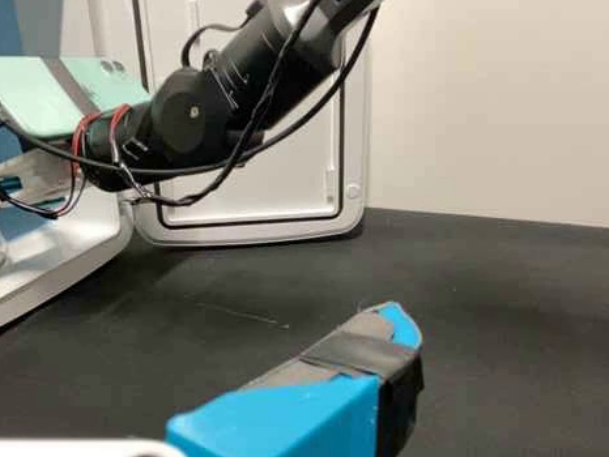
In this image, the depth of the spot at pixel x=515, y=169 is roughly thirty inches.
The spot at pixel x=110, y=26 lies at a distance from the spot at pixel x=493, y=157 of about nineteen inches.
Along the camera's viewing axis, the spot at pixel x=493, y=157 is thirty inches out.
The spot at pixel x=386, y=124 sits thirty-one inches from the camera.
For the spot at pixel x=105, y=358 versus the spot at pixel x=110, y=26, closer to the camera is the spot at pixel x=105, y=358.
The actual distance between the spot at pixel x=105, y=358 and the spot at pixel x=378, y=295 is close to ten inches.
